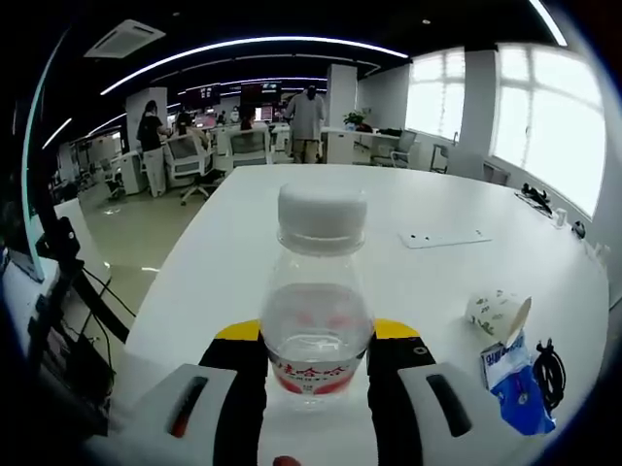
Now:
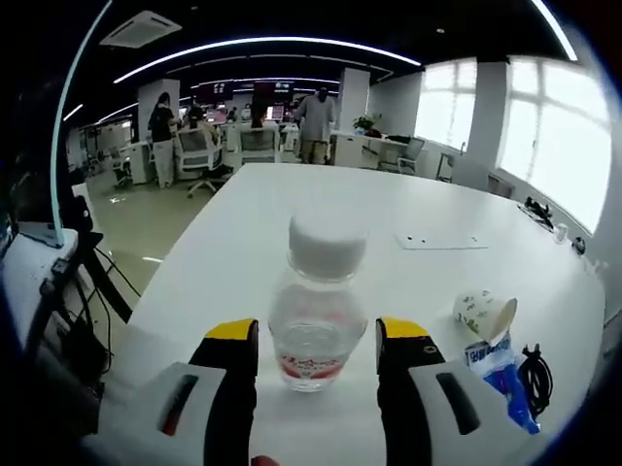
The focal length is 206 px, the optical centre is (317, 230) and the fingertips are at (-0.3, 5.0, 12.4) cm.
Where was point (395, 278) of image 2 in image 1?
[402, 281]
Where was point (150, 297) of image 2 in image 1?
[146, 313]
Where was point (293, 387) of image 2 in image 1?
[294, 406]
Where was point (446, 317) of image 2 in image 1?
[458, 320]
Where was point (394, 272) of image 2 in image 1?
[400, 274]
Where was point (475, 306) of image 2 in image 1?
[490, 308]
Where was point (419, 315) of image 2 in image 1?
[425, 318]
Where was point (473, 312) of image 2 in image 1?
[488, 314]
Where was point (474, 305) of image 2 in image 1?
[489, 307]
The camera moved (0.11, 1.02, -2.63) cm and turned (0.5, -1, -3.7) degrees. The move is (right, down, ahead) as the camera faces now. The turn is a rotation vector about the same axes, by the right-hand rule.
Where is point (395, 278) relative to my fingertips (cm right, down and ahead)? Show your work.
Same point in image 1: (402, 281)
Lens distortion: too large to triangulate
Depth ≈ 30.7 cm
Right of the camera ≈ 12.5 cm
Down from the camera ≈ 7.6 cm
From the fingertips = (right, down, depth) − fingertips = (12.5, 7.6, 30.7) − (-0.3, 5.0, 12.4) = (12.8, 2.6, 18.3) cm
Between the fingers? no
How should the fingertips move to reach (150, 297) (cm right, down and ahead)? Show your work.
Same point in image 1: (146, 313)
Lens distortion: too large to triangulate
Depth ≈ 21.4 cm
Right of the camera ≈ -24.4 cm
Down from the camera ≈ 9.8 cm
From the fingertips = (right, down, depth) − fingertips = (-24.4, 9.8, 21.4) − (-0.3, 5.0, 12.4) = (-24.1, 4.8, 9.0) cm
Between the fingers? no
